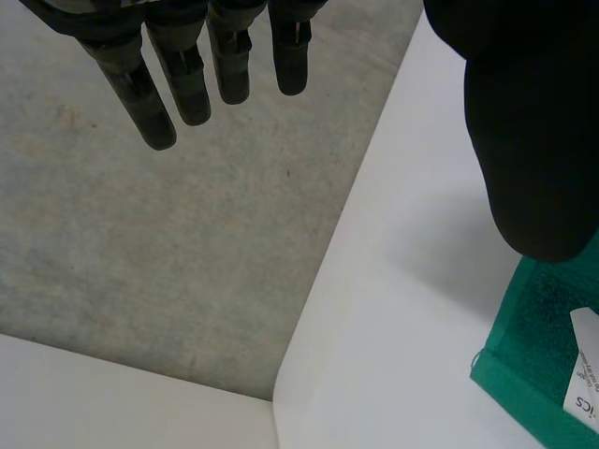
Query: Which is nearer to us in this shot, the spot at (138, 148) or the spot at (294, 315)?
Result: Looking at the spot at (138, 148) and the spot at (294, 315), the camera sits closer to the spot at (138, 148).
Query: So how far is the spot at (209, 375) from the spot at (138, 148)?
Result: The distance from the spot at (209, 375) to the spot at (138, 148) is 14.4 inches.
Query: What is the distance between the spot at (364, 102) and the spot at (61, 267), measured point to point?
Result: Taking depth into account, the spot at (364, 102) and the spot at (61, 267) are 19.9 inches apart.
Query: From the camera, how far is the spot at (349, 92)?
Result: The spot at (349, 92) appears at a camera distance of 21.8 inches.
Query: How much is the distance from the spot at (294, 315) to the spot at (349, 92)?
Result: The vector from the spot at (294, 315) to the spot at (349, 92) has a length of 14.2 inches.
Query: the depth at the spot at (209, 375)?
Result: The depth of the spot at (209, 375) is 23.2 inches.
